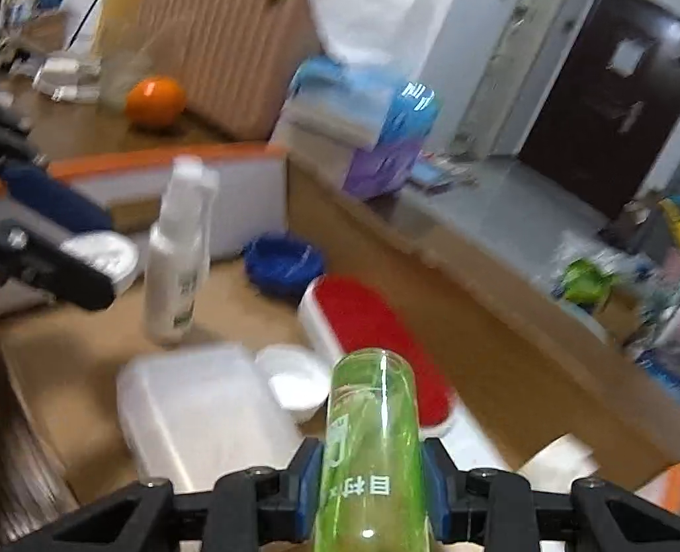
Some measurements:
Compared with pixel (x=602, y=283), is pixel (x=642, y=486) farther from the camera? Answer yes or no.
No
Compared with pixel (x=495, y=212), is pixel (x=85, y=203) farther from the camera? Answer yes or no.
No
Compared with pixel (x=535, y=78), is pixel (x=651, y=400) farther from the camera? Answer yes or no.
No
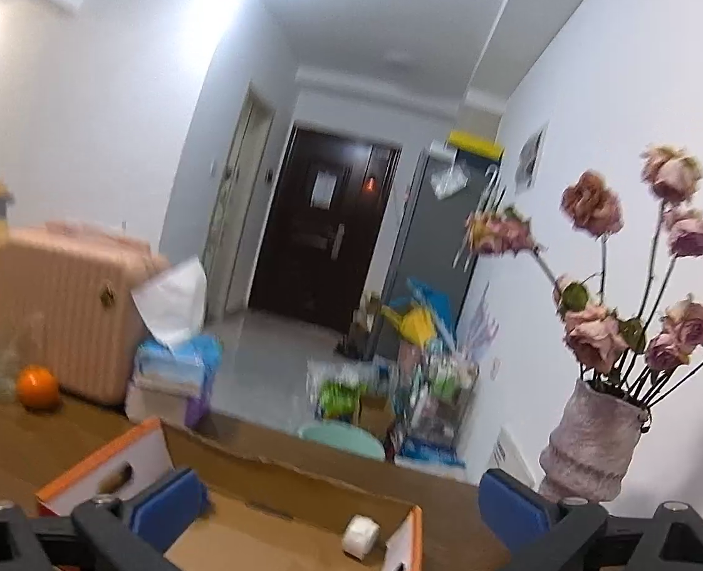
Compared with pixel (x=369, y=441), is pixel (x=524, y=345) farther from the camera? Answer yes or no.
No
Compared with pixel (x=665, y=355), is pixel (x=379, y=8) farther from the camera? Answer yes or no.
Yes
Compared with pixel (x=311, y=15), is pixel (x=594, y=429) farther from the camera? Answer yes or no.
No
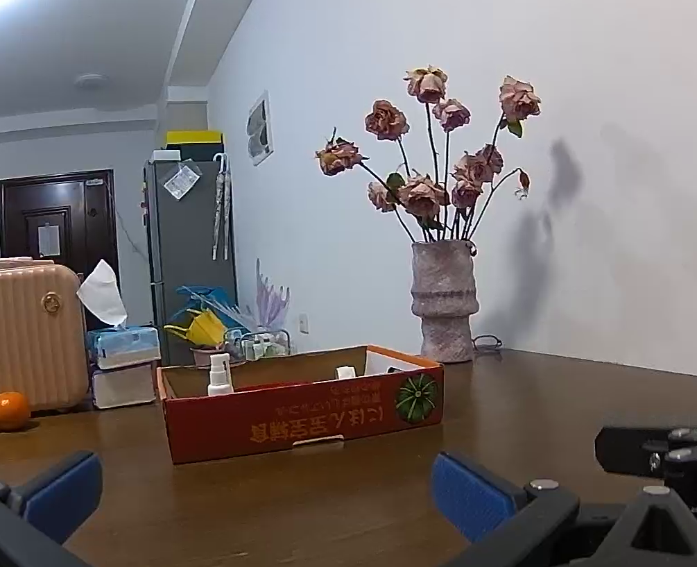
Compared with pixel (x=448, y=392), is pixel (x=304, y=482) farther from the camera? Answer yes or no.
No
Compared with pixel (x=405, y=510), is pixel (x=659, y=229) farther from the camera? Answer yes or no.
Yes
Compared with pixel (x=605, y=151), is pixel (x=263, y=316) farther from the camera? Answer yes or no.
Yes
